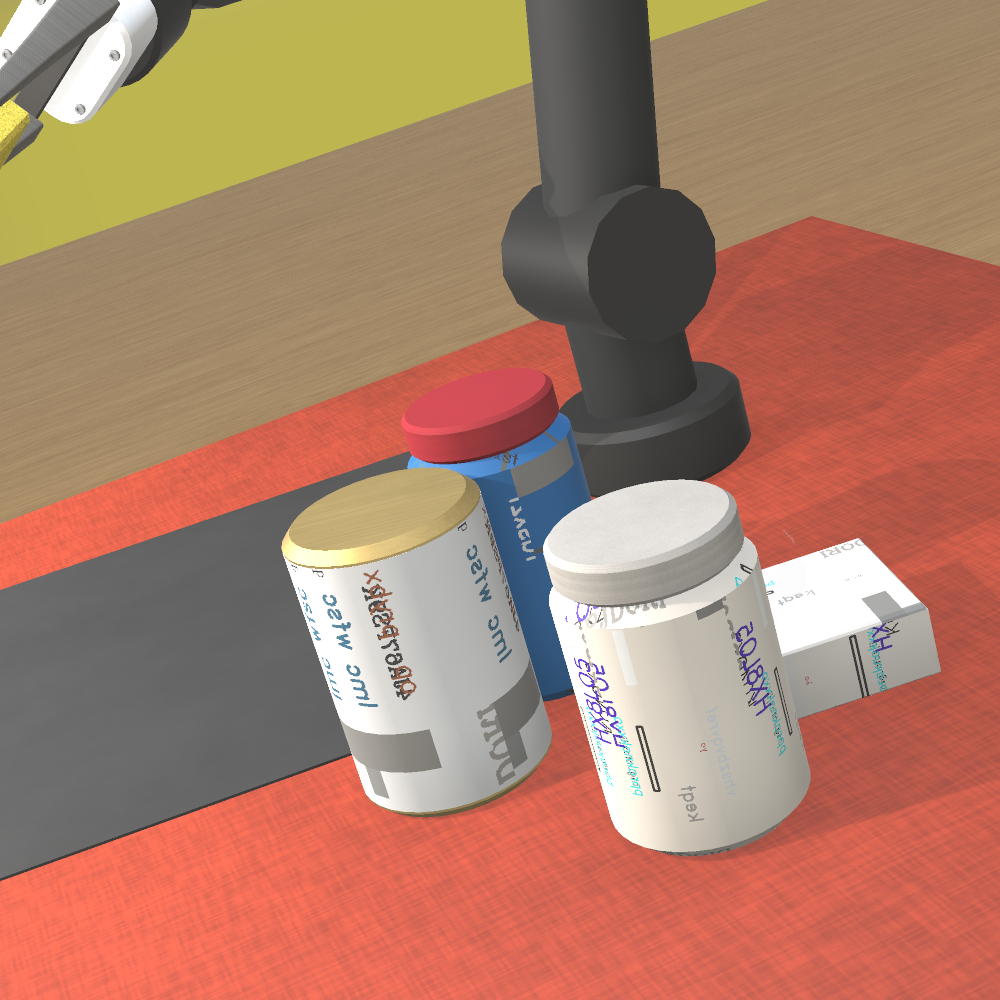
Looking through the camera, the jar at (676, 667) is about 593 millimetres away.
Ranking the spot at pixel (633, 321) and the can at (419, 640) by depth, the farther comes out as the spot at pixel (633, 321).
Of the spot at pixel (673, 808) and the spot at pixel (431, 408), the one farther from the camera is the spot at pixel (431, 408).
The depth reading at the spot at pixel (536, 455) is 711 millimetres.
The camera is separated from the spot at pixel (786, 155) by 3956 millimetres.
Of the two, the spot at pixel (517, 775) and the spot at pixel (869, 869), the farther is the spot at pixel (517, 775).
